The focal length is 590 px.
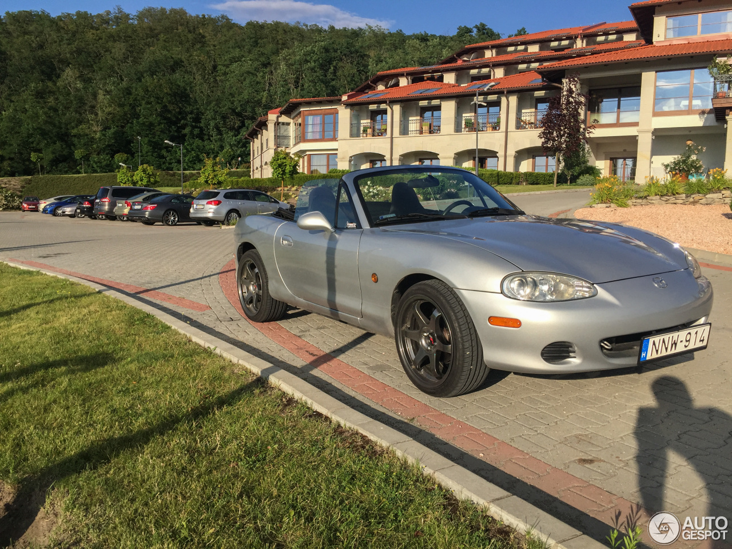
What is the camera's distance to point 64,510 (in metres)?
2.59

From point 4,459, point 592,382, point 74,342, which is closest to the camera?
point 4,459

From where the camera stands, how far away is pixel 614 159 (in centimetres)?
3909

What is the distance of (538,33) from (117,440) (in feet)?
195

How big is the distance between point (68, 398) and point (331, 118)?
1989 inches

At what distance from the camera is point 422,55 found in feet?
243

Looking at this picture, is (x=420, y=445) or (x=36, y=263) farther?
(x=36, y=263)

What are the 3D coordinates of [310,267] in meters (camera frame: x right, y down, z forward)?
(-0.50, -0.06, 5.30)

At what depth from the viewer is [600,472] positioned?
303 centimetres

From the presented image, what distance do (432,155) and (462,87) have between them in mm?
5772

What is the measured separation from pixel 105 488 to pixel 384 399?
1.93 m

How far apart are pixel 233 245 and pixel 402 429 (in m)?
12.7

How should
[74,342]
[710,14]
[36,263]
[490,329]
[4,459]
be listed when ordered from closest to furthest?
[4,459] → [490,329] → [74,342] → [36,263] → [710,14]

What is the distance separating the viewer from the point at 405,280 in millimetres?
4270

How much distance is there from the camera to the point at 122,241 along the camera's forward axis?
1741cm

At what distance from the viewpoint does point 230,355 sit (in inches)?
191

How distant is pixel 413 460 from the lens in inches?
116

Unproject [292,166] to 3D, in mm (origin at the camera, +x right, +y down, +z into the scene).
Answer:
(-5367, -7873, 42875)

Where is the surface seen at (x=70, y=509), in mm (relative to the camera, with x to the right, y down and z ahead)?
(-1309, 1038, 2596)

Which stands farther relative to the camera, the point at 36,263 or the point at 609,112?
the point at 609,112

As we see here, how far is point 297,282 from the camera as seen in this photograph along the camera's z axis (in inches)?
218

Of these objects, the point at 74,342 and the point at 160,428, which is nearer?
the point at 160,428

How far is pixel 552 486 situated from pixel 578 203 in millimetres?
22181
